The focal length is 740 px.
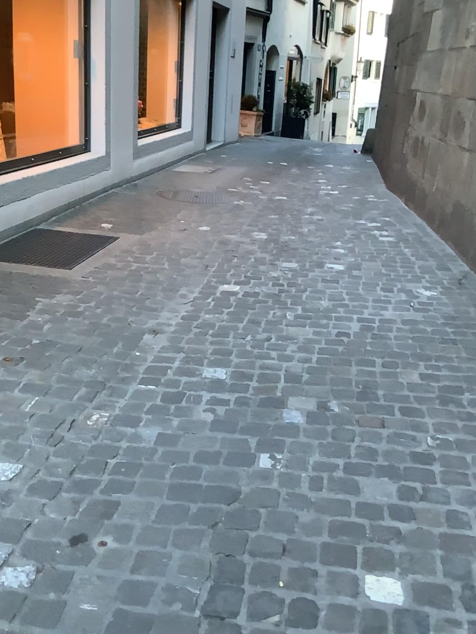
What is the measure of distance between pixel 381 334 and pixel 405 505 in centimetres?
141

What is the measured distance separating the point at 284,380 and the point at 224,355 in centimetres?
34

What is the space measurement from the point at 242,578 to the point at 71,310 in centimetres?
211

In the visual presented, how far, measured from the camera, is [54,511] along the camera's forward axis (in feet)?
6.94

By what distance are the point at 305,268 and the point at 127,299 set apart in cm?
122

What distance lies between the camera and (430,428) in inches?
103

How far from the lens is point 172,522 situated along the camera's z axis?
2.08 meters

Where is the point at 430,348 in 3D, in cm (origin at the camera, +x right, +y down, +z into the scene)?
(86, 14, 332)

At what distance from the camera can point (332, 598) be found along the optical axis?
1.79m

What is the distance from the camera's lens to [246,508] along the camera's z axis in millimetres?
2149

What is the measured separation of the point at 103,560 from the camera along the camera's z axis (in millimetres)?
1919

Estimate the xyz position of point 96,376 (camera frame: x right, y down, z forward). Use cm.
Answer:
(-57, 24, 298)

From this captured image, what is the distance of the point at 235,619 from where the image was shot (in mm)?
1725

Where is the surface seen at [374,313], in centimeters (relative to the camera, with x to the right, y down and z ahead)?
(69, -2, 377)

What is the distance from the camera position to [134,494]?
2.21m

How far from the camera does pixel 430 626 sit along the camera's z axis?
1721 millimetres
